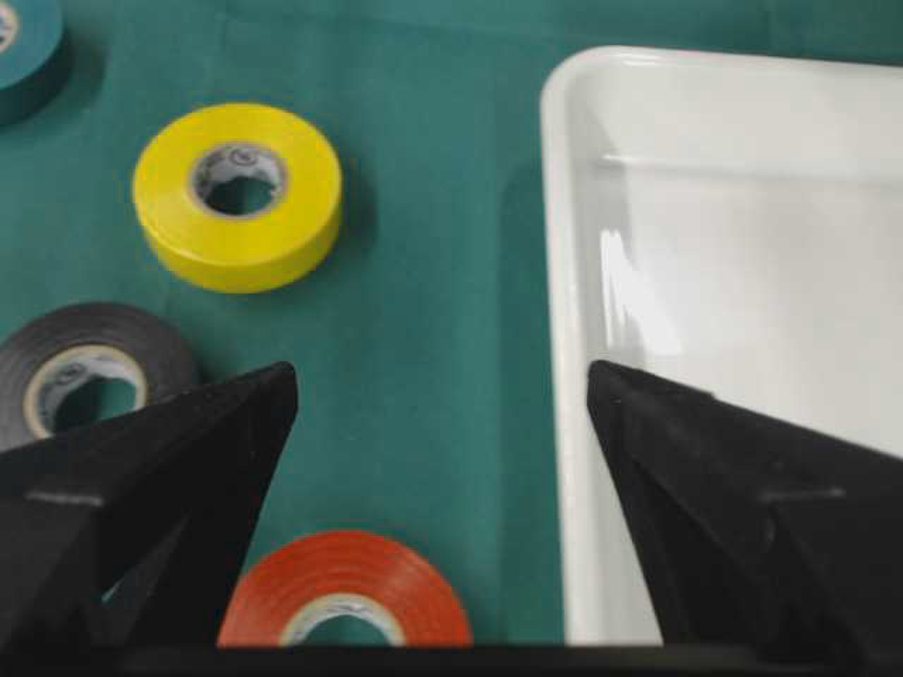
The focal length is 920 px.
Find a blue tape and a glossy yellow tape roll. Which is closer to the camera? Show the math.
Blue tape: pixel (33, 48), depth ≈ 35.2 cm
Glossy yellow tape roll: pixel (258, 250), depth ≈ 31.4 cm
Depths: 31.4 < 35.2
Closer to the camera: glossy yellow tape roll
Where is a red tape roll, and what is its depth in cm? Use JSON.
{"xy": [330, 574], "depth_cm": 26.5}
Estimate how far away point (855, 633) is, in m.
0.078
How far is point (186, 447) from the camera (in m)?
0.109
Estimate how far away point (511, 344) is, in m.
0.325
